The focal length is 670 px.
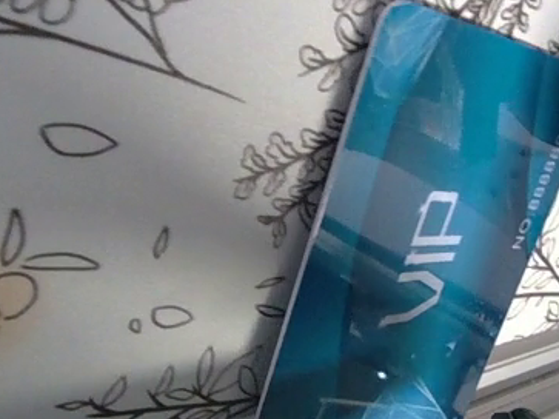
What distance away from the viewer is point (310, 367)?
0.089 m

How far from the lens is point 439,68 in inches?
3.10

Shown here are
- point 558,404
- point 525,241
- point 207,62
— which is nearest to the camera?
point 207,62

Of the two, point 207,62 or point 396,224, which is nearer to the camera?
point 207,62

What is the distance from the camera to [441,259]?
0.094 m

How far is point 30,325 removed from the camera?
0.212 feet

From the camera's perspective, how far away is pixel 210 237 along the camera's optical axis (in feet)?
0.237

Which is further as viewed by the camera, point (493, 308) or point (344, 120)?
point (493, 308)

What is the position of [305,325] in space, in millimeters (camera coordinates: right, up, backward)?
(4, -15, -86)

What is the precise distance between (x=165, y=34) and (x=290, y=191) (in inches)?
0.94

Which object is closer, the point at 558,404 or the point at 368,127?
the point at 368,127

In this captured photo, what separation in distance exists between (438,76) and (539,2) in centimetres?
2.0

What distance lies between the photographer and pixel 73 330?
2.67 inches

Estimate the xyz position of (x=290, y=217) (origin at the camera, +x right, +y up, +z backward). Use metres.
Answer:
(0.001, -0.001, -0.078)

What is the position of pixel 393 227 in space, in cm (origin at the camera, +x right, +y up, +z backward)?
(1.5, -0.2, -8.6)

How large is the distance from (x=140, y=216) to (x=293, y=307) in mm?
26

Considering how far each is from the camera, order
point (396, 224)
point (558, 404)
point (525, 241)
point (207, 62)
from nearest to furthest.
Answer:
point (207, 62)
point (396, 224)
point (525, 241)
point (558, 404)

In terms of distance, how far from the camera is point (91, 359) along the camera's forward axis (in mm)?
71

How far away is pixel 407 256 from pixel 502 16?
0.034 metres

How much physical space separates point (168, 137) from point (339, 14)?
0.022 m

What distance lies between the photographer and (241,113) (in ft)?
0.220

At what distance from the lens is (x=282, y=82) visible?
68 millimetres
